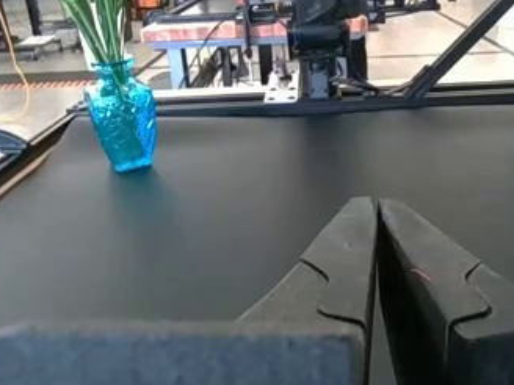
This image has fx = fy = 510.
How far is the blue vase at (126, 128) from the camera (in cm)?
58.0
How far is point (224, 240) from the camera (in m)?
0.445
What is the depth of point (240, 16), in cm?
185.4
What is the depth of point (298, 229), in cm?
45.6
